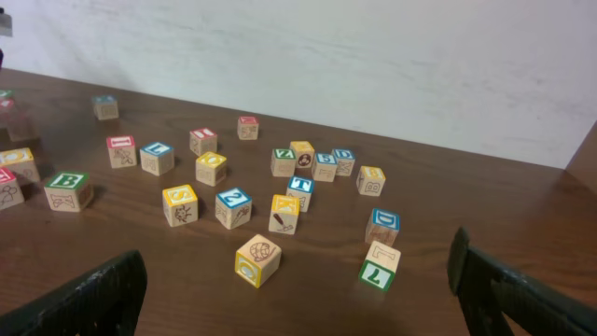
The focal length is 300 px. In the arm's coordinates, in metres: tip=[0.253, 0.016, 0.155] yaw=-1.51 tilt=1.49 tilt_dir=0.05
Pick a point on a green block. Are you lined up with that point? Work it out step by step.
Green block: at (376, 275)
Going straight down, the gripper lands: below the image
Error right in the image ≈ 0.099 m
Error up in the image ≈ 0.139 m
Image right, in the arm's axes = (cos(yaw), sin(yaw)) = (cos(-1.51), sin(-1.51)) = (0.061, -0.998)
Image up, in the arm's axes = (-sin(yaw), cos(yaw)) = (0.998, 0.061)
Move = error right * image right + error up * image up = 0.099 * (0.061, -0.998) + 0.139 * (0.998, 0.061) = (0.145, -0.090) m
Target = tip + move = (0.253, 0.016) + (0.145, -0.090) = (0.398, -0.074) m
Distance to move = sqrt(0.145^2 + (-0.090)^2) = 0.171 m
Lined up (within 0.02 m)? 0.171 >= 0.02, so no
